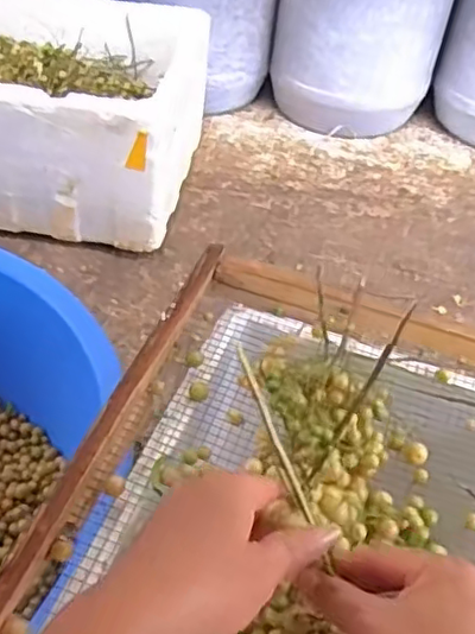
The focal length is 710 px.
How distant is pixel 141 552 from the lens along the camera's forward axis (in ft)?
1.087

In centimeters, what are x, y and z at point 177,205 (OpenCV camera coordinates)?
(-12.2, -22.4, 141.6)

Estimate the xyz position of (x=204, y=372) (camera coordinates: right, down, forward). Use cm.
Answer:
(-3.4, 5.5, 71.7)

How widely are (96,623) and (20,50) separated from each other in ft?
3.995

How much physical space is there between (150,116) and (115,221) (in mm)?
211

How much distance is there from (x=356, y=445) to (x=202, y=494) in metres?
0.309

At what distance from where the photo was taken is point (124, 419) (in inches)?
25.47

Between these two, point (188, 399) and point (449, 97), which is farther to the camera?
point (449, 97)

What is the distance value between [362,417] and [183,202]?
854 mm

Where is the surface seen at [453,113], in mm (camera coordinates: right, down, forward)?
(505, -481, 1695)

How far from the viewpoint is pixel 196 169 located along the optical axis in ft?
4.960

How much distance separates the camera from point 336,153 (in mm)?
1644

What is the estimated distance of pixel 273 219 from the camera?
1.442 m

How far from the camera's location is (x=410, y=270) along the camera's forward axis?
1388 millimetres

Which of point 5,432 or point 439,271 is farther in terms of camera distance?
point 439,271

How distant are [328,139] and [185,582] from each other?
1475mm

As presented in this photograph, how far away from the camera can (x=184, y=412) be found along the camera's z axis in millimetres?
681

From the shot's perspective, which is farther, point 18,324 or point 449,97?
point 449,97

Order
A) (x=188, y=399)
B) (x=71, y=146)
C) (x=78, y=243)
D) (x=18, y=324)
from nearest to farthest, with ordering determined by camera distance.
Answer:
1. (x=188, y=399)
2. (x=18, y=324)
3. (x=71, y=146)
4. (x=78, y=243)

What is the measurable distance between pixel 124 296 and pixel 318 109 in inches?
27.89

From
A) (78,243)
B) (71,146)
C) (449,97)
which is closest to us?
(71,146)

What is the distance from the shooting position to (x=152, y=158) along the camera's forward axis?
1.152 m

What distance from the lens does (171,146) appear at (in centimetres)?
122.3
